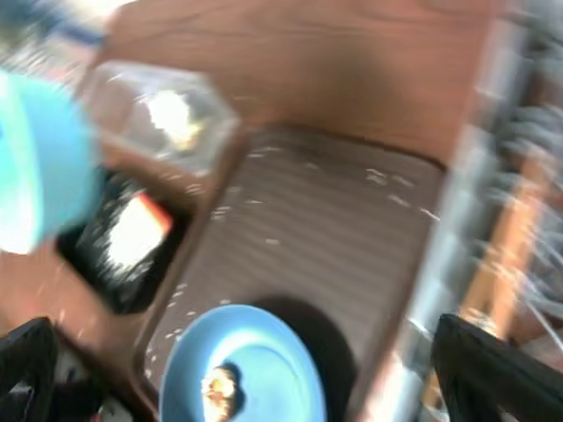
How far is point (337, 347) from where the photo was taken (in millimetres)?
399

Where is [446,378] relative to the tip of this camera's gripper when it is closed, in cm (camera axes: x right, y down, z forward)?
(4.7, 0.5, -0.2)

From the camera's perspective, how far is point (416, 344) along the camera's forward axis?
283mm

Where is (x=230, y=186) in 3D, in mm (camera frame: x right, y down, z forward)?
(-75, -35, 547)

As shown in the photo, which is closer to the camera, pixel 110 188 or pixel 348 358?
pixel 348 358

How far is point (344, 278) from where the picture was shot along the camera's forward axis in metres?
0.42

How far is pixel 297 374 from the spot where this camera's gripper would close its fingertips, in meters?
0.34

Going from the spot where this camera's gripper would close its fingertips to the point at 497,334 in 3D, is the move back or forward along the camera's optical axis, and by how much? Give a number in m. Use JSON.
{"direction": "forward", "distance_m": 0.226}

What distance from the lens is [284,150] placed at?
0.52 meters

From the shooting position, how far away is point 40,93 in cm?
24.4

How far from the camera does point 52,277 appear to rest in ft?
2.33

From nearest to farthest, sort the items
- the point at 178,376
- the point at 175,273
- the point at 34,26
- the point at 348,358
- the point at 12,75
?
the point at 12,75 < the point at 348,358 < the point at 178,376 < the point at 175,273 < the point at 34,26

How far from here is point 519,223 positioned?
33.8 cm

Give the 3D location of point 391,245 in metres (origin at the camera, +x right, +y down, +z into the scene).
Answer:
(0.113, 0.036, 0.407)

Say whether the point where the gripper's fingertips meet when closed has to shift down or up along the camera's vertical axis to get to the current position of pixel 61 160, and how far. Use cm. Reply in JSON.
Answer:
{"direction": "up", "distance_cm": 6.9}

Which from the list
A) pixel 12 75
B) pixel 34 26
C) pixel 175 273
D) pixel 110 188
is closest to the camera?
pixel 12 75

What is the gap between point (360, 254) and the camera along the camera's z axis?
1.377 feet

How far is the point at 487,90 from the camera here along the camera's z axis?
1.024ft

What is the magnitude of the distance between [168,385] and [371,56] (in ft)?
1.58

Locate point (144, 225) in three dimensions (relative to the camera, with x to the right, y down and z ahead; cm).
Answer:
(-22.6, 2.4, 61.1)

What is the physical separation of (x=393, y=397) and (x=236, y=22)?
638mm

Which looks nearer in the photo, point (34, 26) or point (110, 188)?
point (110, 188)

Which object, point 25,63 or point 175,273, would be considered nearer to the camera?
point 175,273

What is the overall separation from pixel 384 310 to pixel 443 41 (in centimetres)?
31.7

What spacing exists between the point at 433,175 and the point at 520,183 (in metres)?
0.08

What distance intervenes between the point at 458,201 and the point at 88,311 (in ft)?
1.94

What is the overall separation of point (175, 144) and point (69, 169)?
0.39m
